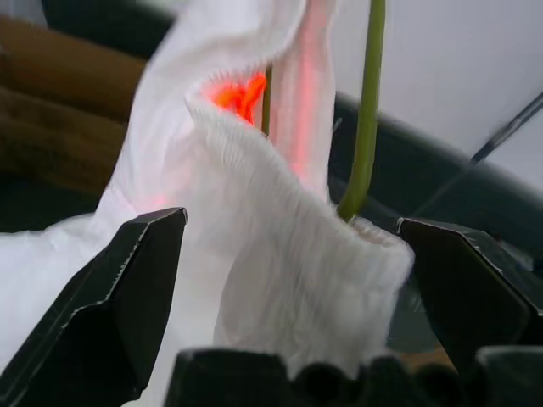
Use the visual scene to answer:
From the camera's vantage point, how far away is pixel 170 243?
8.7cm

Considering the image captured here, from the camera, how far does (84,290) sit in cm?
6.1

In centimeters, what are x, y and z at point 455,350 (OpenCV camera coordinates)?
(4.1, 3.3, 7.4)

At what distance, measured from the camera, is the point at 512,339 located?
0.198 feet

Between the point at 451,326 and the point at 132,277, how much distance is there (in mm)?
70

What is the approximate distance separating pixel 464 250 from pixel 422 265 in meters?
0.014

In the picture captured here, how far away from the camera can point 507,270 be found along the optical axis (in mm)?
66

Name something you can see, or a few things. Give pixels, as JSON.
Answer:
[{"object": "hanger", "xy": [366, 103]}, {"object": "shorts", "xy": [279, 254]}]

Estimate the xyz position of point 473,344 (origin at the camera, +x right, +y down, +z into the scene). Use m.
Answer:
(0.042, 0.029, 0.069)

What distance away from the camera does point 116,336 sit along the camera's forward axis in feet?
0.201

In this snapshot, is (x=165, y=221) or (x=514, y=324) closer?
(x=514, y=324)

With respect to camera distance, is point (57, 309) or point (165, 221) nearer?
point (57, 309)

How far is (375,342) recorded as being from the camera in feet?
0.225

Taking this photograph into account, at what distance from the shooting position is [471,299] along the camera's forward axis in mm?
71

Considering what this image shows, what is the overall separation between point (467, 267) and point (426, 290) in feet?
0.048

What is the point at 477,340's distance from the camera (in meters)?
0.068

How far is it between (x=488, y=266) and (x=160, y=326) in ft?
0.239
